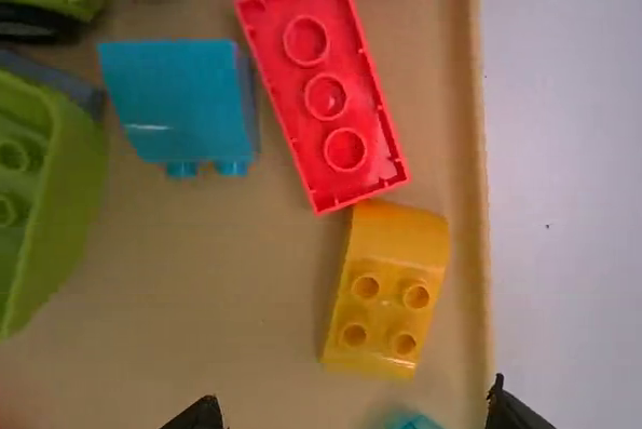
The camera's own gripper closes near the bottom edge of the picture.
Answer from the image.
How should the jaws travel relative to themselves to get to the red brick at (322, 97)? (Unit: mm) Positive means right and up and forward.
(-10, 62, 61)
For the hand to aim right at the green tub at (58, 216), up or down according to its camera?
up
What is the forward (approach-axis) distance from the jaw tips to the yellow brick at (383, 292)? (Unit: mm)
44
For alignment with the green tub at (58, 216), would you move the gripper left or right?
left
Measured only along the gripper's pointing direction, how far away from the fingertips is the blue slope at (177, 97)? (Unit: mm)
43
